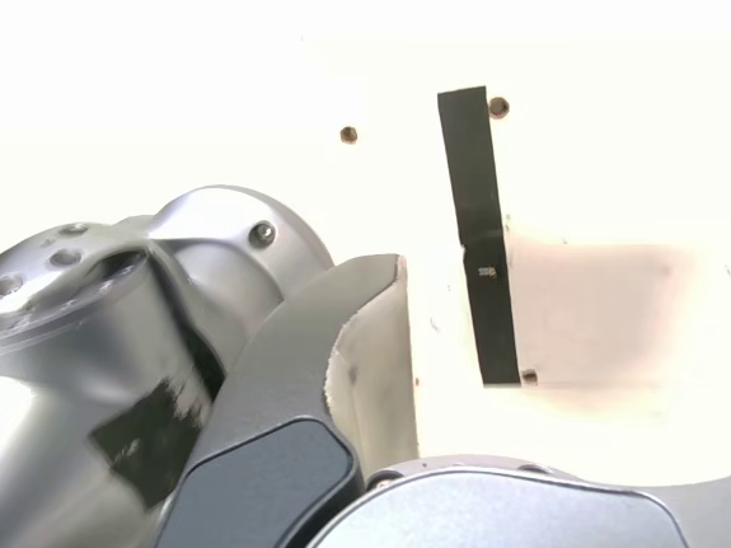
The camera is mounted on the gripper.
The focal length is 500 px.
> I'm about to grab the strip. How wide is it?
Roughly 1.9 cm.
